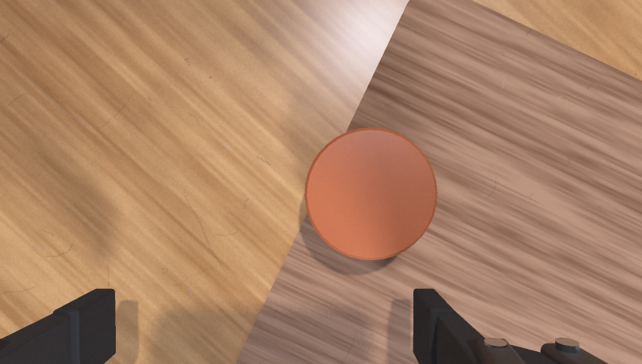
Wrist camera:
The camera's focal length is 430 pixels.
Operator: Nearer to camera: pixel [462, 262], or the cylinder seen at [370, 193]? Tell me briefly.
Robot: the cylinder seen at [370, 193]
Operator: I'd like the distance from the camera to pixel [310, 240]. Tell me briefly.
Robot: Looks like 16.7 cm.
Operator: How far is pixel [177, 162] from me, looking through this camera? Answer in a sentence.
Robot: The camera is 16.7 cm from pixel [177, 162].
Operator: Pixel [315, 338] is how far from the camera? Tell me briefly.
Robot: Approximately 16.7 cm.
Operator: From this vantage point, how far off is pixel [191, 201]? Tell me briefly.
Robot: Approximately 16.8 cm.
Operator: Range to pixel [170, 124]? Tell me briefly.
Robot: About 16.7 cm.
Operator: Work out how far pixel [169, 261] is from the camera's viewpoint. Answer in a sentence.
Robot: It's roughly 16.8 cm from the lens.
